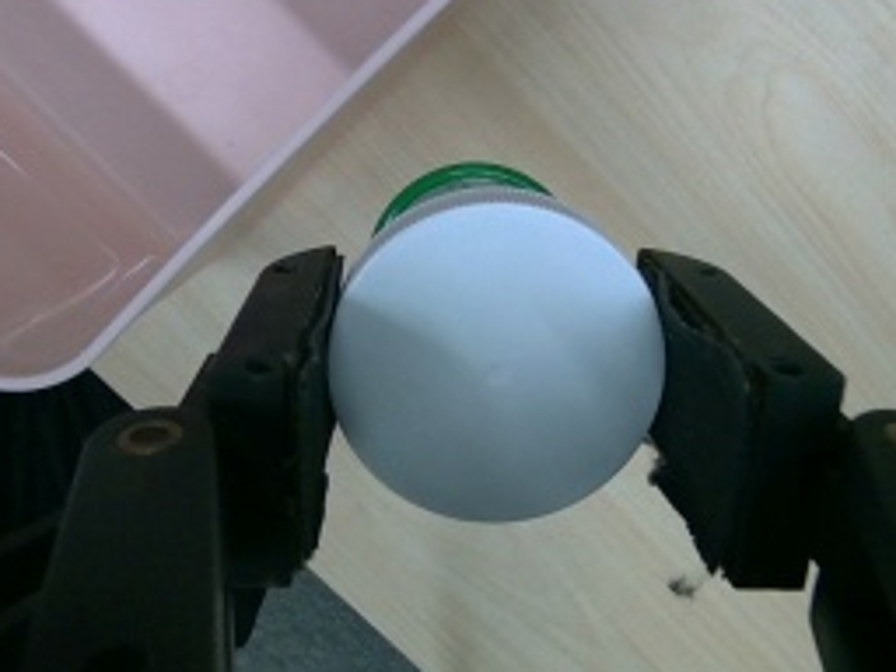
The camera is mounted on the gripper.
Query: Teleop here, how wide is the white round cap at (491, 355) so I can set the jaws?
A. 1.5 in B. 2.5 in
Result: A.
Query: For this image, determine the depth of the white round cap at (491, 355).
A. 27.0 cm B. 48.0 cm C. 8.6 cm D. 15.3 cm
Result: C.
